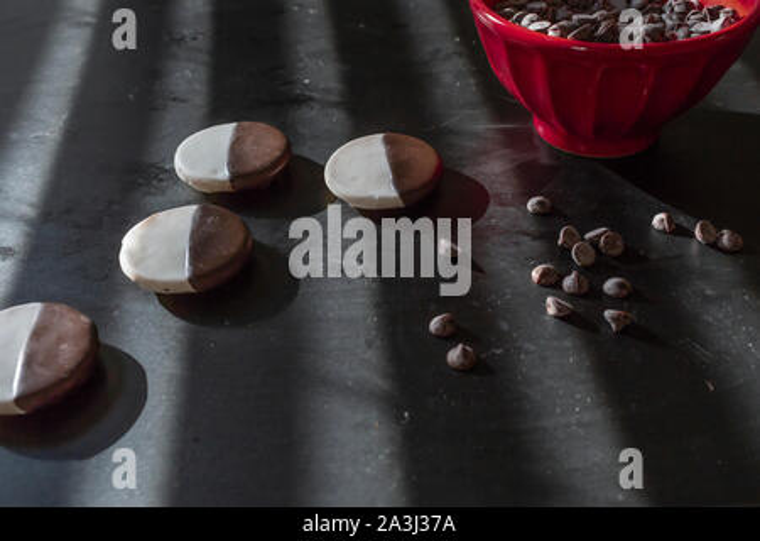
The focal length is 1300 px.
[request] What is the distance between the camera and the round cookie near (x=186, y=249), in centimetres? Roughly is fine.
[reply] Close to 59 centimetres.
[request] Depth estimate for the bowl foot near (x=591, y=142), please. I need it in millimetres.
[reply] Estimated at 661 millimetres.
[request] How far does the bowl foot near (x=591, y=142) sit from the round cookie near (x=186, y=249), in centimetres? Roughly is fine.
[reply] approx 21 centimetres
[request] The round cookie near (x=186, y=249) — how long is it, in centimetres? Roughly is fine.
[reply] Approximately 6 centimetres.
